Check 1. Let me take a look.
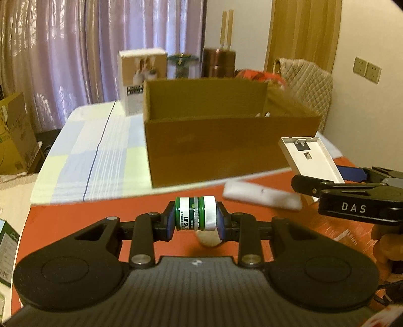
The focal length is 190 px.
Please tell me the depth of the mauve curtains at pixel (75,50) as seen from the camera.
0.990 m
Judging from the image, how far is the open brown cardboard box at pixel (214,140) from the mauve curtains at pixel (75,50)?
1.392 m
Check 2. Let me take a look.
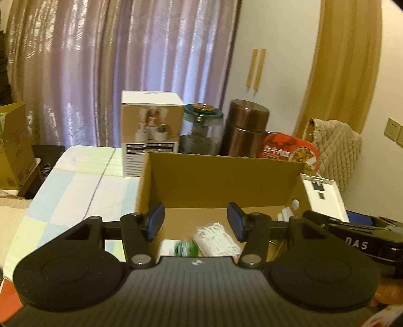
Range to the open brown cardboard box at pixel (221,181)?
0.349 m
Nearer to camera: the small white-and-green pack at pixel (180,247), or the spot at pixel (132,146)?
the small white-and-green pack at pixel (180,247)
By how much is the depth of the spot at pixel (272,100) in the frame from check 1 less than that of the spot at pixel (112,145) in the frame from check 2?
0.879 m
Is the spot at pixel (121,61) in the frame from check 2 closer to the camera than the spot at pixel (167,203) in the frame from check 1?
no
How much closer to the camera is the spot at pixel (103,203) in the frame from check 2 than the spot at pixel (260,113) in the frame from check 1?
0.174 m
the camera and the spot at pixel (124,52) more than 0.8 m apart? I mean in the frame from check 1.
no
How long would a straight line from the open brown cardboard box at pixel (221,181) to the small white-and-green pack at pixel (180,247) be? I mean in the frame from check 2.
0.144 m
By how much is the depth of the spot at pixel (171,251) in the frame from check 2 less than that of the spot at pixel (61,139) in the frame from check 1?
0.142 m
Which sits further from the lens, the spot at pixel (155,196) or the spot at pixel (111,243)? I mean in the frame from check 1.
the spot at pixel (155,196)
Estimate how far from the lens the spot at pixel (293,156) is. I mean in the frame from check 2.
0.507 m
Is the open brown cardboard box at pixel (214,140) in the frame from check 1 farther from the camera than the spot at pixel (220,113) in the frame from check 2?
no
